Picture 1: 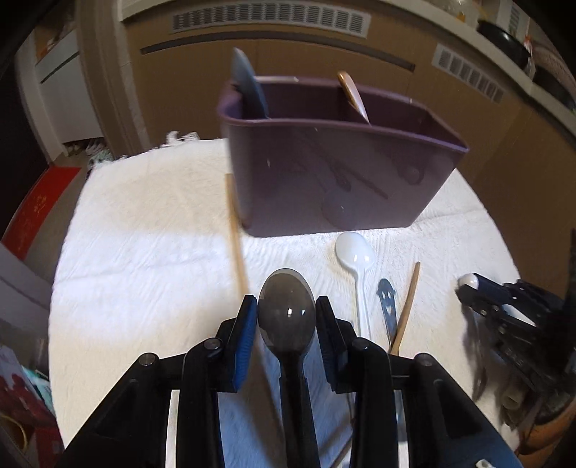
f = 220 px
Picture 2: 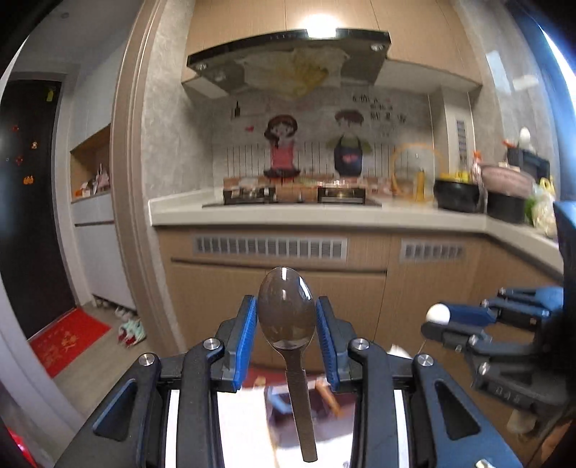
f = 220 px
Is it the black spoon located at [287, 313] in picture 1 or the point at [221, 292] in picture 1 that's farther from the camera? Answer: The point at [221, 292] in picture 1
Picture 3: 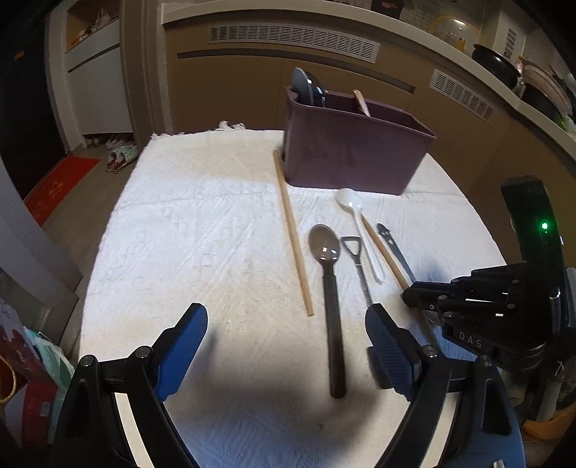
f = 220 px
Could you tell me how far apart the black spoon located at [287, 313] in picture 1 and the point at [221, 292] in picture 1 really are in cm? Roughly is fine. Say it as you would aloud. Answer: Six centimetres
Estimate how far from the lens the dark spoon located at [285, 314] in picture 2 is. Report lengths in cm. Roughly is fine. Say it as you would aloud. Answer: Twelve centimetres
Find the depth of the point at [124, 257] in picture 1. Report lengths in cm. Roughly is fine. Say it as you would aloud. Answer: Sixteen centimetres
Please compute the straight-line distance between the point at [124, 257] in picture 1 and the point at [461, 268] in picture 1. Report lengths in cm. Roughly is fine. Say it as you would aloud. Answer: Thirty-four centimetres
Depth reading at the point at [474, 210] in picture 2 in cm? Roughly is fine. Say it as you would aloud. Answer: Sixty-four centimetres
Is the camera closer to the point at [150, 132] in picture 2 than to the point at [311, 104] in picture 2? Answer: Yep
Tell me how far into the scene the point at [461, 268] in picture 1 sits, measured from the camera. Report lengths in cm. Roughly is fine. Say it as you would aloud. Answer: Nineteen centimetres
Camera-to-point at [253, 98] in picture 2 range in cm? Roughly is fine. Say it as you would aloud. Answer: One hundred fifteen centimetres
